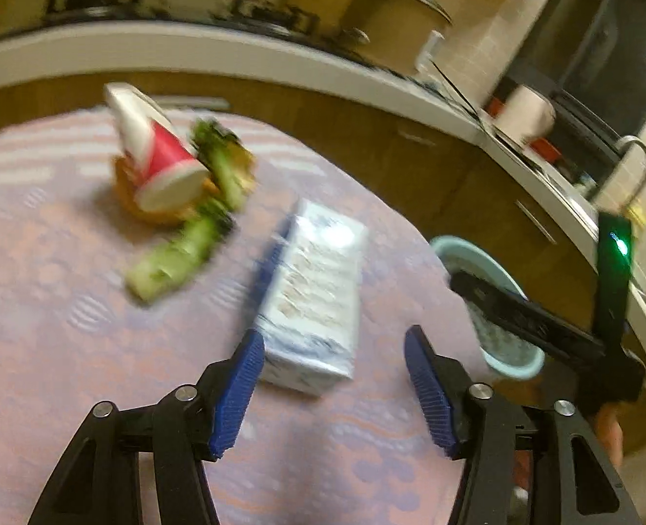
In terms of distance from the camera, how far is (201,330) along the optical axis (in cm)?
16.4

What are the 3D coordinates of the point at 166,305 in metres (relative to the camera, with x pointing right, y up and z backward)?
(-0.095, -0.026, -0.163)

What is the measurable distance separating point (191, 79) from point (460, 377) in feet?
1.332

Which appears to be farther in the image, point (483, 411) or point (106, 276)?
point (106, 276)

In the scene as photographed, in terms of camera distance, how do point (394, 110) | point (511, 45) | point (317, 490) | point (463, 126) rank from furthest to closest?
1. point (511, 45)
2. point (463, 126)
3. point (394, 110)
4. point (317, 490)

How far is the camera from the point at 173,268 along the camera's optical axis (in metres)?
0.164

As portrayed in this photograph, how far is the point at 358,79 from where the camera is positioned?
410mm

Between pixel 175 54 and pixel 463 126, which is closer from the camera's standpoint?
pixel 175 54

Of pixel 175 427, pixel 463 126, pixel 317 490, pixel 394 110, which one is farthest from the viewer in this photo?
pixel 463 126

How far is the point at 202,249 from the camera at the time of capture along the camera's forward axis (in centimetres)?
18.3

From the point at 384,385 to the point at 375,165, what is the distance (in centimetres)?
52.4

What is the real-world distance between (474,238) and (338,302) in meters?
0.742

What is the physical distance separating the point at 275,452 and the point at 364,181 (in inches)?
23.22

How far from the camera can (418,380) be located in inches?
3.79

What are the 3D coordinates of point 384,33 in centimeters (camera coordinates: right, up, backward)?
(13.4, 52.4, -53.2)

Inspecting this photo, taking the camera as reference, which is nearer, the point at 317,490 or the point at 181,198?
the point at 317,490

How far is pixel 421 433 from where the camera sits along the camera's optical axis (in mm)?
170

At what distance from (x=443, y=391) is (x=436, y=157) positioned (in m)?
0.723

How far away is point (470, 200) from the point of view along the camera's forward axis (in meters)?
0.757

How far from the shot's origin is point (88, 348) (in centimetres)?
12.3

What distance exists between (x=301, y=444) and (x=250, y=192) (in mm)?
207

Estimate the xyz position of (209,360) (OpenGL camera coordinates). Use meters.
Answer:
(-0.064, -0.055, -0.154)

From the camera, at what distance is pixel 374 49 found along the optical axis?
56.3 centimetres
